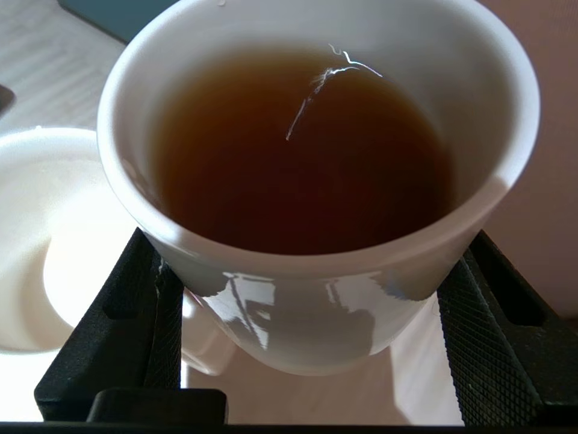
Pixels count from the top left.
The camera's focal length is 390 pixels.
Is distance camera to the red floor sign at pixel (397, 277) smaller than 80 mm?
I can't tell, because I don't see any red floor sign.

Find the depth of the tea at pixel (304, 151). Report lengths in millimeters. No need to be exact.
Around 111 mm.

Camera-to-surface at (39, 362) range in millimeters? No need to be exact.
That's 123 mm.

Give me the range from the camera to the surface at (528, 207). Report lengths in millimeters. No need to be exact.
Roughly 384 mm from the viewpoint.

